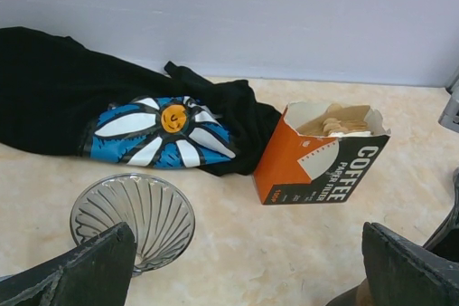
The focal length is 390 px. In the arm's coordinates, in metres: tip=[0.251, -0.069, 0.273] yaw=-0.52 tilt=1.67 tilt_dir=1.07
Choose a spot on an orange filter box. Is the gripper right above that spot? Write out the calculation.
Orange filter box: at (330, 137)
Where the gripper would land: below the picture
Error right in the picture ~ 0.127 m
Error up in the picture ~ 0.263 m
Picture right, in the arm's axes = (cos(yaw), sin(yaw)) = (cos(-0.52), sin(-0.52)) = (0.868, -0.497)
Picture up, in the arm's axes = (-sin(yaw), cos(yaw)) = (0.497, 0.868)
Move = error right * picture right + error up * picture up = 0.127 * (0.868, -0.497) + 0.263 * (0.497, 0.868) = (0.241, 0.165) m
New position = tip + move = (0.251, -0.069) + (0.241, 0.165) = (0.492, 0.096) m
Distance to move = sqrt(0.241**2 + 0.165**2) = 0.292 m
Lined up (within 0.02 m)? 0.292 >= 0.02, so no
